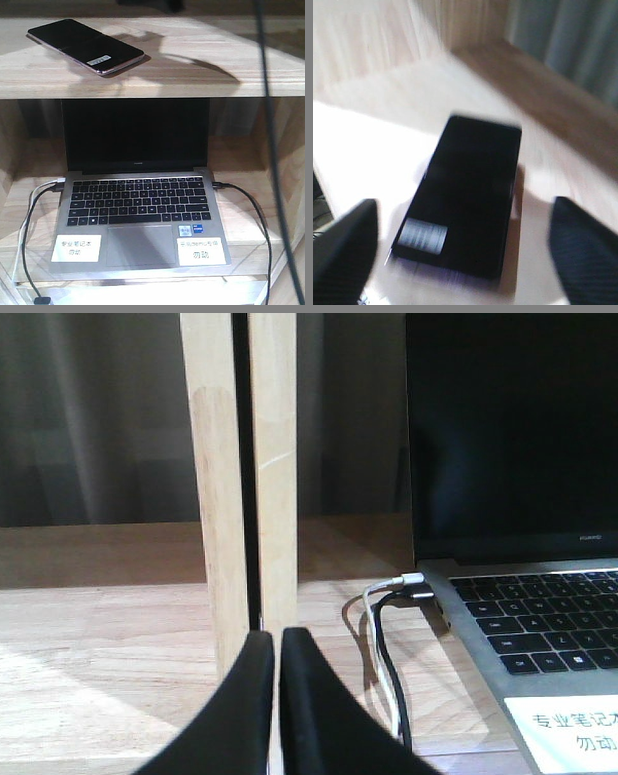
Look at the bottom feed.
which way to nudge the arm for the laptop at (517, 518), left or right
For the laptop at (517, 518), it's right.
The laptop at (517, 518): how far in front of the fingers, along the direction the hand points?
31.5 cm along the approach axis.
